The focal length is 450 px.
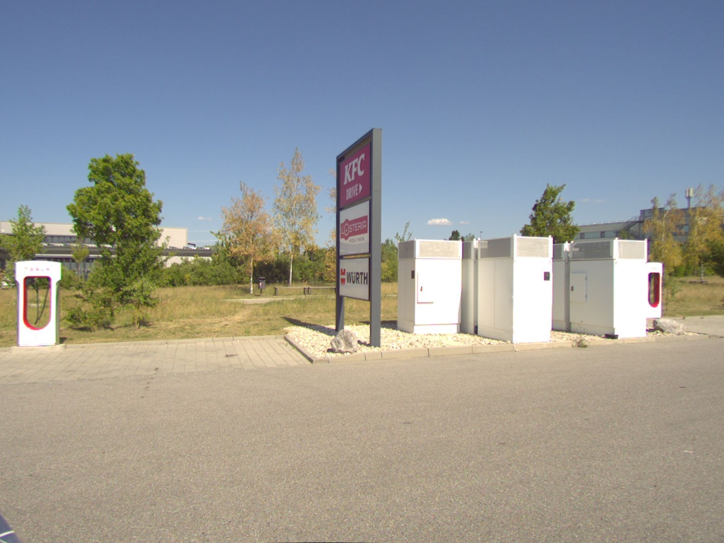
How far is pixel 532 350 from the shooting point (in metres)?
9.64

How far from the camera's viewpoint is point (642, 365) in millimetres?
7912

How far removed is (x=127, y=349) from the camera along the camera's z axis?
917 cm

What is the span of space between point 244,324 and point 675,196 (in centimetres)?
4789

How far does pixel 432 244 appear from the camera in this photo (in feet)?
36.4

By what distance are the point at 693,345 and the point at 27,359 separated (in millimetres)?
13719

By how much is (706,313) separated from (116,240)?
20.6 m

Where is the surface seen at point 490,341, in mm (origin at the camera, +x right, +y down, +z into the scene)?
(2755, 1472, 10000)

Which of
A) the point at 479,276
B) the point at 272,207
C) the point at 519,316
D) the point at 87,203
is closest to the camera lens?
the point at 519,316

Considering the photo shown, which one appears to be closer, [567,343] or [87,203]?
[567,343]

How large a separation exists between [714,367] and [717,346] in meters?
3.16

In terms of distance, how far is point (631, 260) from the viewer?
1105 cm

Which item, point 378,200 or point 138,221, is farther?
point 138,221

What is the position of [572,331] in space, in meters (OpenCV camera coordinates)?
(5.37, 1.49, 12.06)

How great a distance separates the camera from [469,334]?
439 inches

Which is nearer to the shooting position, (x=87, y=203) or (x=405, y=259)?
(x=405, y=259)

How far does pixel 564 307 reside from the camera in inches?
482

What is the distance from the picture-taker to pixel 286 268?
113ft

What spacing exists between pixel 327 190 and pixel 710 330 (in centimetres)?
2133

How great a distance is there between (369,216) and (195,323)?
6.92 m

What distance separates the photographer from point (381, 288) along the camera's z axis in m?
9.04

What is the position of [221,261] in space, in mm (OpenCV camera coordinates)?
(-10680, -716, 33473)

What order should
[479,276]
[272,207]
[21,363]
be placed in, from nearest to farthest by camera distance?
1. [21,363]
2. [479,276]
3. [272,207]
